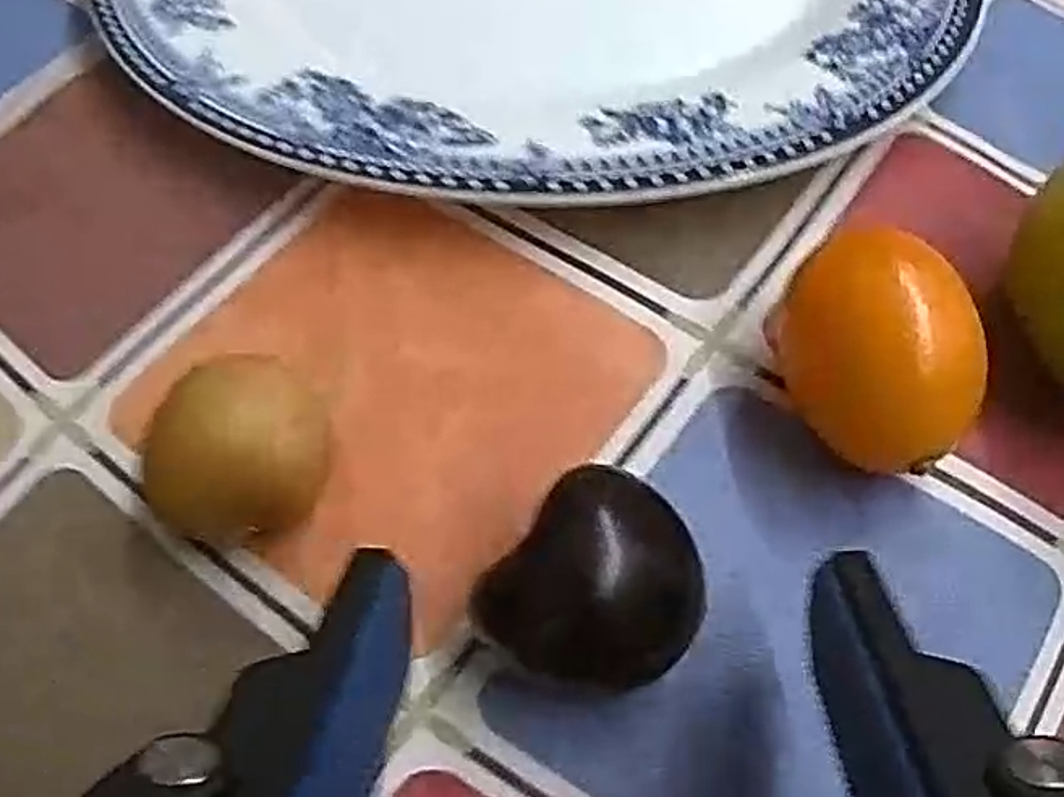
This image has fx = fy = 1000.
Prompt: What's the grasp width for the orange fruit at (885, 349)? Round it. Tell me briefly.
Response: About 0.04 meters.

Prompt: Given the tan fruit at (237, 449) and the blue-rimmed plate, return the one closer to the camera. Tell me briefly.
Response: The tan fruit is in front.

Prompt: How far from the dark plum at (590, 600) is the orange fruit at (885, 349)? Round it. Tell me briefly.
Response: I get 0.05 meters.

Prompt: Determine whether the dark plum is wider than 0.04 meters. Yes or no?
Response: No.

Prompt: Now find how far the tan fruit at (237, 449) is from the blue-rimmed plate at (234, 65). Round it. Tell me briefly.
Response: They're about 0.09 meters apart.

